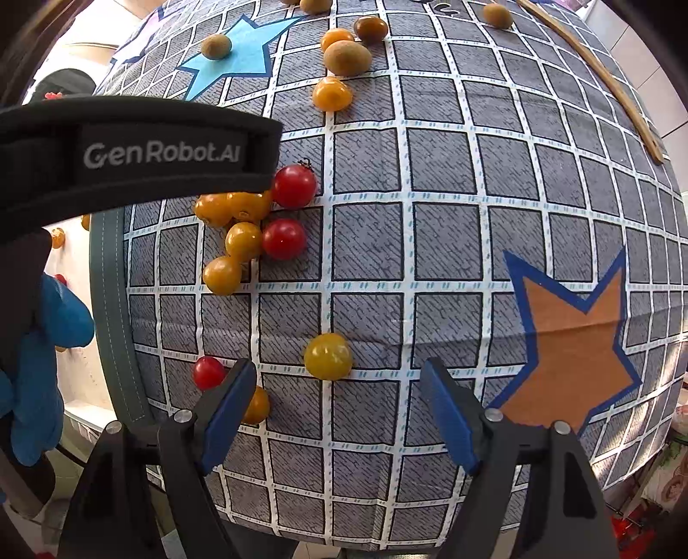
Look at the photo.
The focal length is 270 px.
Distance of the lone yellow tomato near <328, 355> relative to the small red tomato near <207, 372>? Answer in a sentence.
The direct distance between the small red tomato near <207, 372> and the lone yellow tomato near <328, 355> works out to 7.1 cm.
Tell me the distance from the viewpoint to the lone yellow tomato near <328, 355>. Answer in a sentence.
Relative to the camera, the lone yellow tomato near <328, 355> sits at a depth of 11.2 cm.
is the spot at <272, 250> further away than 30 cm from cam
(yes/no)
No
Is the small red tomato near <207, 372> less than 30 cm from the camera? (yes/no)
Yes
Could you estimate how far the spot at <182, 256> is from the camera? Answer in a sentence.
The spot at <182, 256> lies at roughly 14.5 cm from the camera.
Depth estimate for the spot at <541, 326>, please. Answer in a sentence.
The spot at <541, 326> sits 10.6 cm from the camera.
